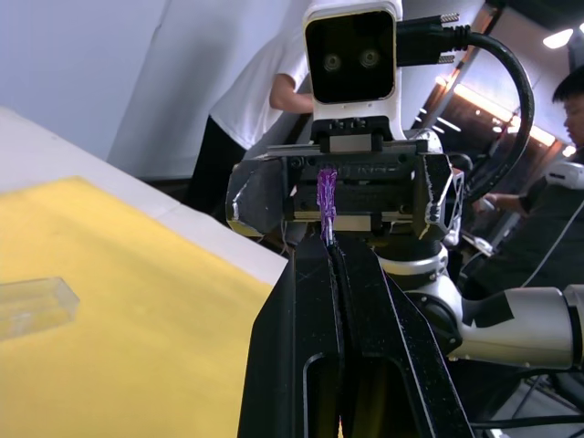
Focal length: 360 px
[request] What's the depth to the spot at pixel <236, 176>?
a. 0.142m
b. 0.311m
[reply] a
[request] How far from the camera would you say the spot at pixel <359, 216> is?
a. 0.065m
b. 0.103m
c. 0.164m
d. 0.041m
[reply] c
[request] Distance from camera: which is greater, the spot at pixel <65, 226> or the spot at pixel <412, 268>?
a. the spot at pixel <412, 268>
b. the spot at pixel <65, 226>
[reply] b
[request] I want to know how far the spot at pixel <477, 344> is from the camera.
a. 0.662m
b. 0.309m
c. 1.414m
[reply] b
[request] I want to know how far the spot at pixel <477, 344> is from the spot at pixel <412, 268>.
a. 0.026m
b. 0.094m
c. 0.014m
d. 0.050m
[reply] b
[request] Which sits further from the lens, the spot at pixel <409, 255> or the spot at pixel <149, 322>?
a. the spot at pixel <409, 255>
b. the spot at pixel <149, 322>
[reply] b
